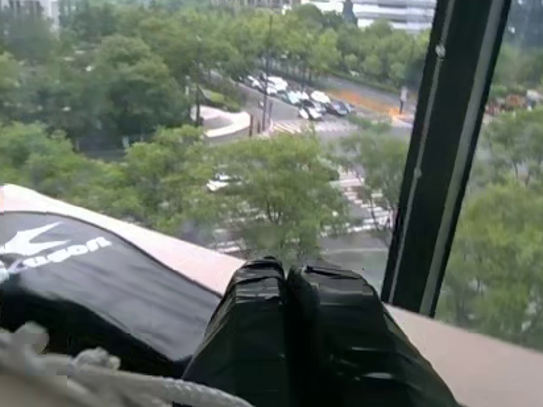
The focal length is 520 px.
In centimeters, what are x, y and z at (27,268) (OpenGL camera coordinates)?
(-24.9, -6.6, -51.5)

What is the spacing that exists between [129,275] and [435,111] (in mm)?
460

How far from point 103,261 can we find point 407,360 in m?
0.527

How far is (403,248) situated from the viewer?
0.774 metres

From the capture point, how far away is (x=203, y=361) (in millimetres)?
66

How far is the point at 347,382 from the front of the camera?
6.2cm

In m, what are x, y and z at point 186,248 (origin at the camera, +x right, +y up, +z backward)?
(-0.111, -0.058, -0.672)

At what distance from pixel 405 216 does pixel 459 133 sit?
0.433 ft

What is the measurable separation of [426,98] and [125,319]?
506 millimetres

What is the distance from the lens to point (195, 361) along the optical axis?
68mm

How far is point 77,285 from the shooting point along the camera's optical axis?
49.8cm

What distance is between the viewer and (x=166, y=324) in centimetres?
45.1

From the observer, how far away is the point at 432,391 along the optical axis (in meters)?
0.065

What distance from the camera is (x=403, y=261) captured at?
0.781m

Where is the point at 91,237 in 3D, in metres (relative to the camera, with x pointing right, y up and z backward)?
(-0.213, -0.041, -0.605)

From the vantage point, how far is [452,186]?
2.443 ft

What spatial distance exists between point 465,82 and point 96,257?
20.18 inches
